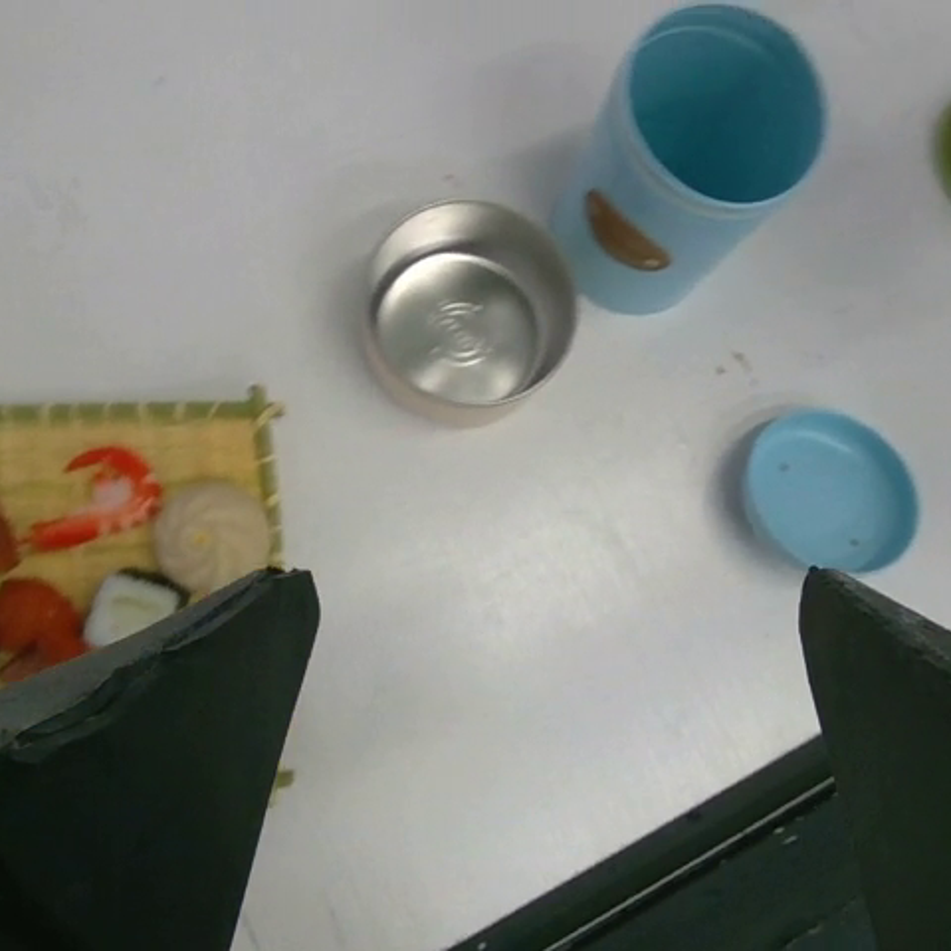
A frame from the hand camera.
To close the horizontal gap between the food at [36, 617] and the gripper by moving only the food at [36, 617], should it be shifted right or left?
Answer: Right
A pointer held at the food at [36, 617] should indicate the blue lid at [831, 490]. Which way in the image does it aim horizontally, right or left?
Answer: Right
